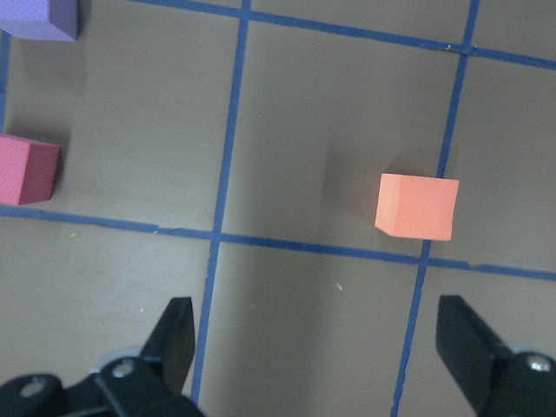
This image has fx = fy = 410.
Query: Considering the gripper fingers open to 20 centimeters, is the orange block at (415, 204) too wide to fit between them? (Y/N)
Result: N
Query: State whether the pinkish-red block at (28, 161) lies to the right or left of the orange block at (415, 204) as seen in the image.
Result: left
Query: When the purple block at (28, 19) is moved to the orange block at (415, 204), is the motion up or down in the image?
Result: down
